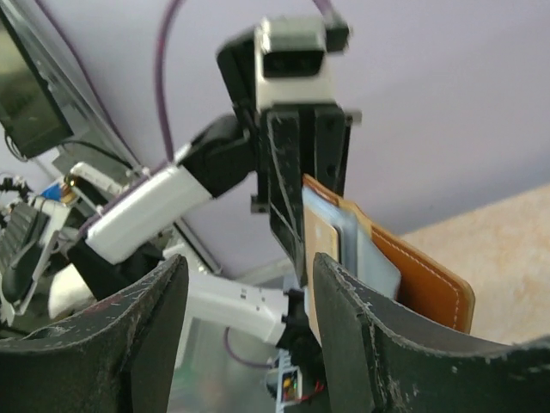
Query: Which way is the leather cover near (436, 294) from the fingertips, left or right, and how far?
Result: right 2.7 in
